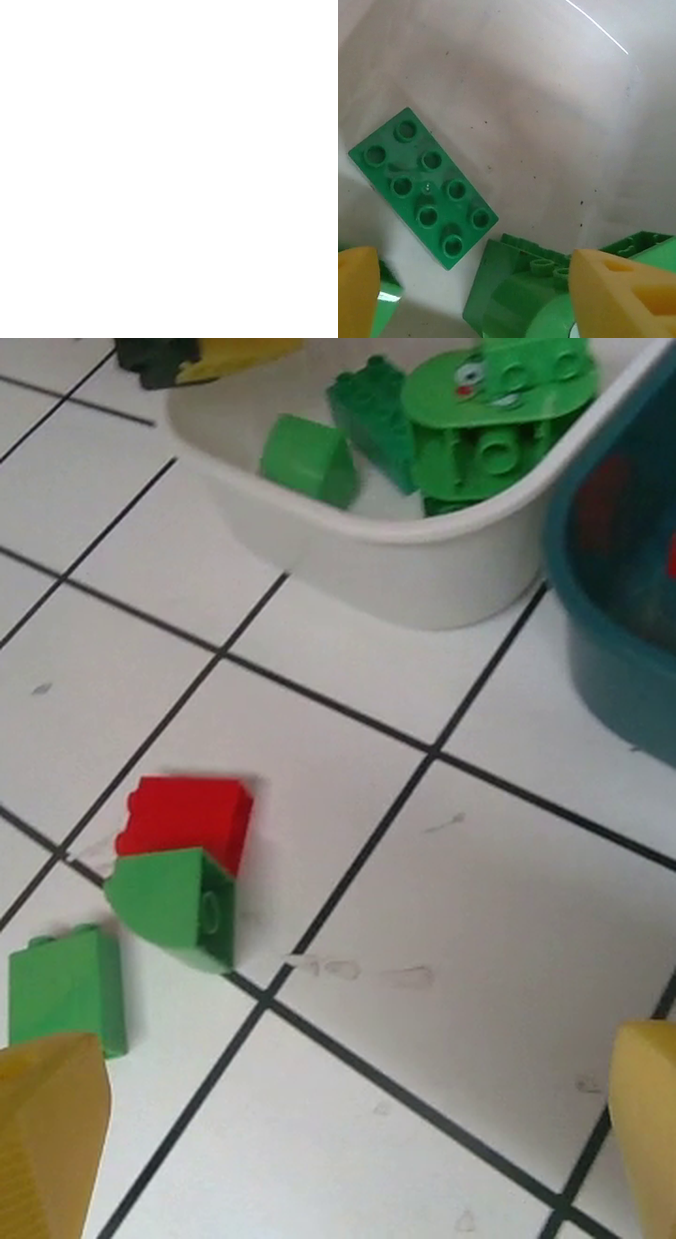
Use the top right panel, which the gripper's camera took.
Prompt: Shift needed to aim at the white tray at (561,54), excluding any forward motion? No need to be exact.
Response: Approximately 5 cm right and 2 cm up.

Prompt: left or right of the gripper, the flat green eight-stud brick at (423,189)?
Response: Left for the flat green eight-stud brick at (423,189).

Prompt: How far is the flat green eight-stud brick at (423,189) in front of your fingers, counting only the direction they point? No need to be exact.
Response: Close to 5 cm.

